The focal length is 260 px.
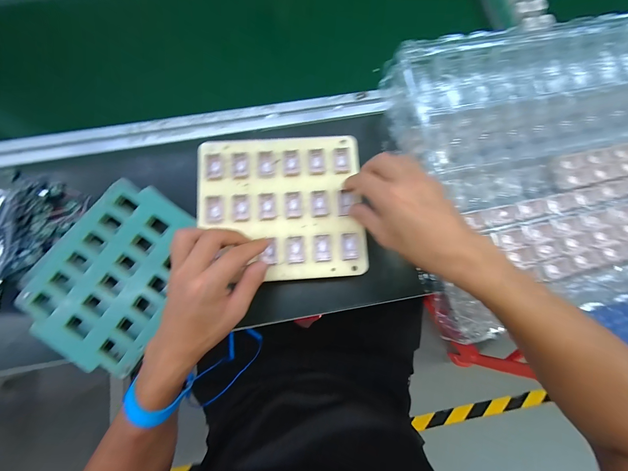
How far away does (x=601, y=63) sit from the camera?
0.395m

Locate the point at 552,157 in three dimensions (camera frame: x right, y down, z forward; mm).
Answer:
(322, -105, 356)

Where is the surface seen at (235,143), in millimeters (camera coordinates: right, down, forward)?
(-101, -119, 341)

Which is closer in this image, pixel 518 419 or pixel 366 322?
pixel 366 322

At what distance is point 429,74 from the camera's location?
36.3 centimetres

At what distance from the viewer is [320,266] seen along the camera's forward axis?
0.312 m

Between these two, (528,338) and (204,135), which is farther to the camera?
(204,135)

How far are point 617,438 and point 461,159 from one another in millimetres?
303

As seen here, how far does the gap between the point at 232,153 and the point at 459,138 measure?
30.0cm

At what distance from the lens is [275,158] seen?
33.2 cm

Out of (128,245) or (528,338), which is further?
(128,245)

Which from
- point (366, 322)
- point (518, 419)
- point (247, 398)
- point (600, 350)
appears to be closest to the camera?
point (600, 350)

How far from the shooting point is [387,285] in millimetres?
389

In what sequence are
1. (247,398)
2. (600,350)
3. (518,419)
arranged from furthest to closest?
(518,419)
(247,398)
(600,350)

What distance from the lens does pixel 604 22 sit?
0.368m

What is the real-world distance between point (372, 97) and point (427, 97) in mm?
106

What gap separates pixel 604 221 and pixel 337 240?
34.3cm

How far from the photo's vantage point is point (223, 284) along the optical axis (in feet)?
0.788

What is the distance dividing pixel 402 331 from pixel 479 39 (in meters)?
0.466

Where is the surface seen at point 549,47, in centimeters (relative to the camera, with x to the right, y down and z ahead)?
(34.2, -27.4, 38.3)

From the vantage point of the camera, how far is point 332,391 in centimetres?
39.9

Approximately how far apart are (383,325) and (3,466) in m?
1.620

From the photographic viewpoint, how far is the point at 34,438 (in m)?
1.083
